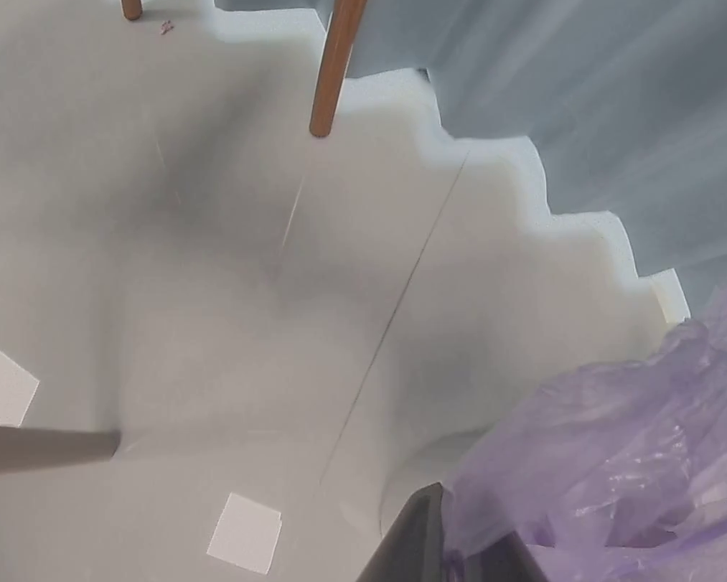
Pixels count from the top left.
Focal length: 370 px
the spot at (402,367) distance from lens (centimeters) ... 42
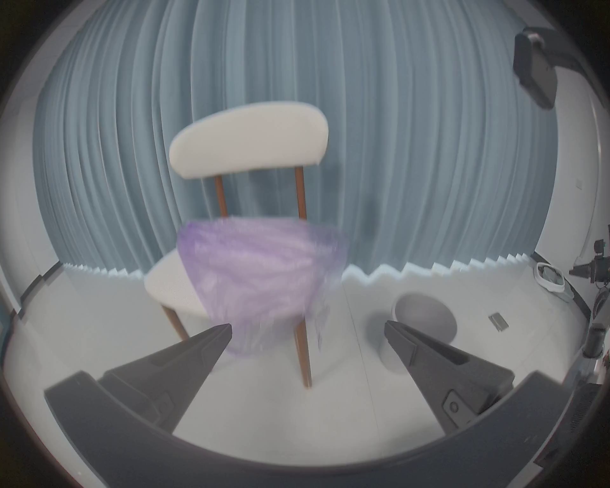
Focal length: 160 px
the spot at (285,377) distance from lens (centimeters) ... 47
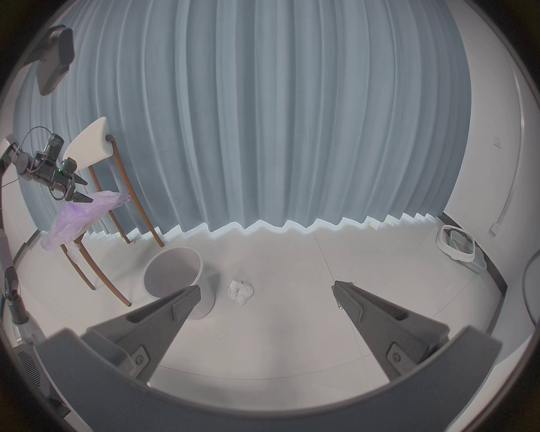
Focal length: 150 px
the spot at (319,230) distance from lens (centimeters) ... 92
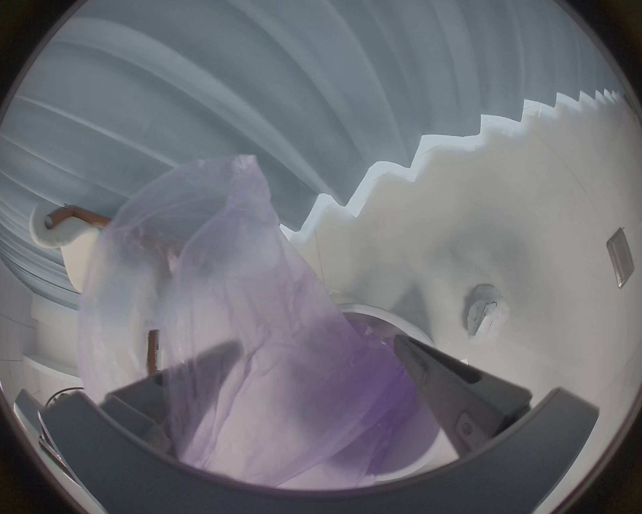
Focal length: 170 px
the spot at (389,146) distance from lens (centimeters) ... 38
